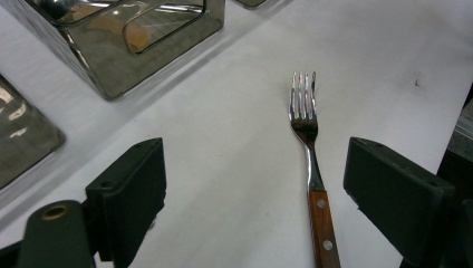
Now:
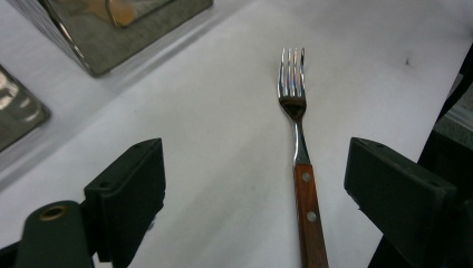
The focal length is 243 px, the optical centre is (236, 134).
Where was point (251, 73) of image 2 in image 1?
[262, 95]
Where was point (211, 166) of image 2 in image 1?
[225, 192]
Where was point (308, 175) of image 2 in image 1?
[323, 202]
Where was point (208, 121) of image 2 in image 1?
[220, 144]
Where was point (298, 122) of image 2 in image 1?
[310, 146]
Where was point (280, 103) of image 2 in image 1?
[292, 126]
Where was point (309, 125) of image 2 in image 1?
[322, 149]
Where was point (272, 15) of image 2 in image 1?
[282, 36]
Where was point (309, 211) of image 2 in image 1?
[325, 240]
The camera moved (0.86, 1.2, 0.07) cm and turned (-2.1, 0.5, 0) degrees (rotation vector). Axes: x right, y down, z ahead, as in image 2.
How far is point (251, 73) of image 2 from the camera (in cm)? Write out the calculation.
In image 1: (262, 95)
Lens distortion: small
Corrected for the turn = (262, 95) rotated by (2.1, -0.5, 0) degrees = (260, 86)
Disparity in y = 86 - 73 = 13 px
Pixels from centre = 86 - 134 = -48 px
Depth = (focal length * move down - pixels from centre * move ahead) / disparity = (243 * 1.2 - (-48) * 0.07) / 13 = (291.6 - (-3.36)) / 13 = 294.96 / 13 = 22.7 cm
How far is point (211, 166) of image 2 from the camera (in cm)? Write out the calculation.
In image 1: (225, 192)
Lens distortion: small
Corrected for the turn = (225, 192) rotated by (2.1, -0.5, 0) degrees = (223, 183)
Disparity in y = 183 - 166 = 17 px
Pixels from centre = 183 - 134 = 49 px
Depth = (focal length * move down - pixels from centre * move ahead) / disparity = (243 * 1.2 - 49 * 0.07) / 17 = (291.6 - 3.43) / 17 = 288.17 / 17 = 17.0 cm
